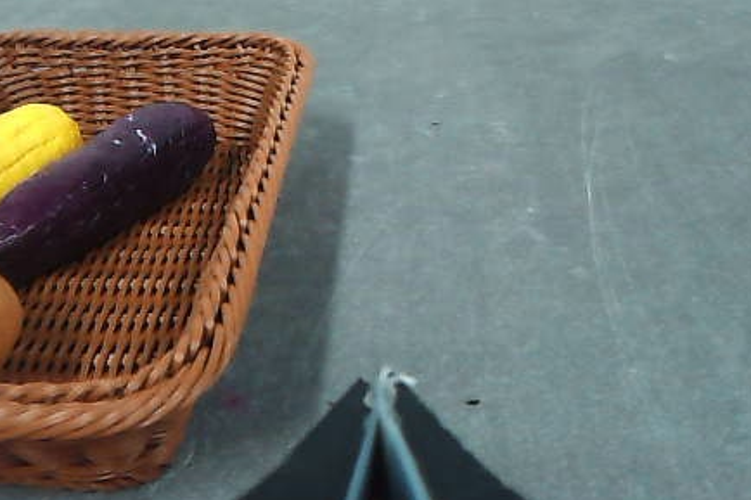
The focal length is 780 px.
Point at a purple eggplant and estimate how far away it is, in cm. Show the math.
Position in the image: (149, 156)
Edges: (63, 157), (113, 234)
Size in pixels = sqrt((113 - 63)**2 + (234 - 157)**2) = 92 px
True size ~ 3.8 cm
Distance = focal length * true size / size in pixels = 780 * 3.8 / 92 = 32.2 cm
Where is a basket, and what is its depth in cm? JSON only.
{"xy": [134, 329], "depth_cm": 31.0}
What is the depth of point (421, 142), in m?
0.47
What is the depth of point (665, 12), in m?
0.67
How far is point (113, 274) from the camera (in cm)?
33.8
